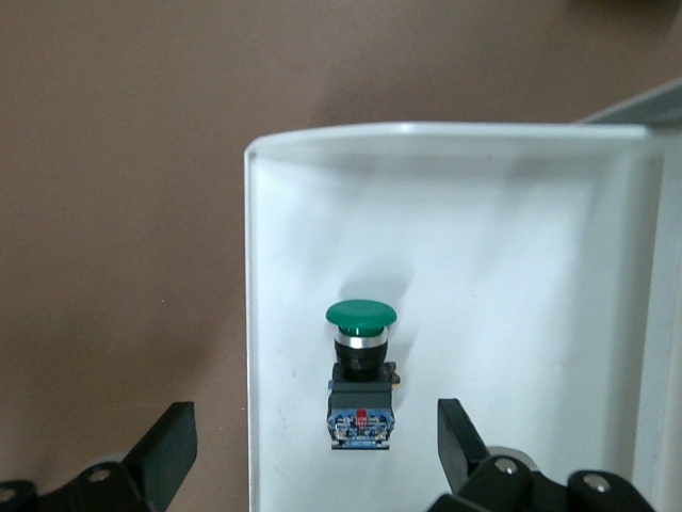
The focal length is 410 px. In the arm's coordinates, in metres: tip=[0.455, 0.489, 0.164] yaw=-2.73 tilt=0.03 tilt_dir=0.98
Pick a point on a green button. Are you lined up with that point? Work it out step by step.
Green button: at (361, 373)
Spot straight below the gripper: (327, 339)
Offset right in the image ≈ 0.019 m
Offset up in the image ≈ -0.009 m
Image right, in the arm's axes = (cos(yaw), sin(yaw)) = (cos(-2.73), sin(-2.73)) = (-0.916, -0.400)
Image up, in the arm's axes = (-sin(yaw), cos(yaw)) = (0.400, -0.916)
Move = offset right × image right + offset up × image up = 0.019 × (-0.916, -0.400) + (-0.009) × (0.400, -0.916) = (-0.021, 0.001) m
Target = tip + move = (0.455, 0.489) + (-0.021, 0.001) = (0.434, 0.490) m
Length of the move = √((-0.021)² + 0.001²) = 0.021 m
Lined up (within 0.02 m)? 0.021 ≥ 0.02, so no
